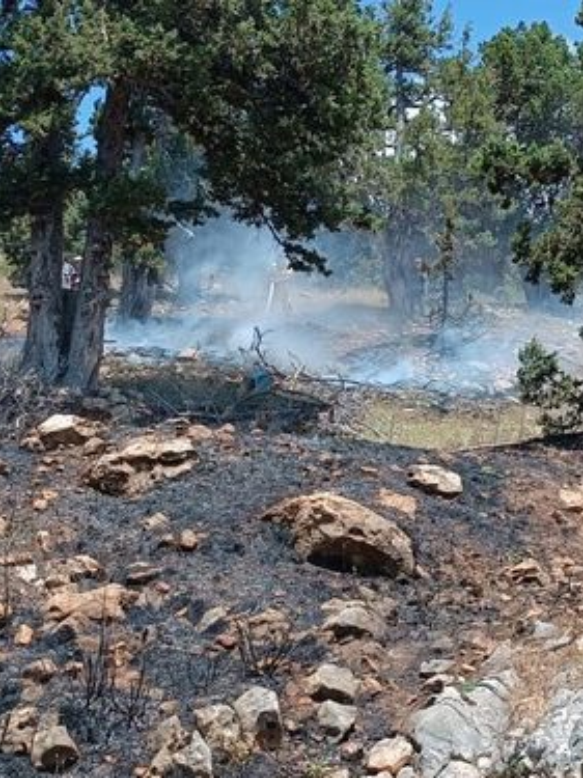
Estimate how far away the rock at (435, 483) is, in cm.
702.0
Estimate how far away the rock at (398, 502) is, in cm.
664.5
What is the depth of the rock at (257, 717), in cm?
435.9
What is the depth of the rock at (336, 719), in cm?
445.3
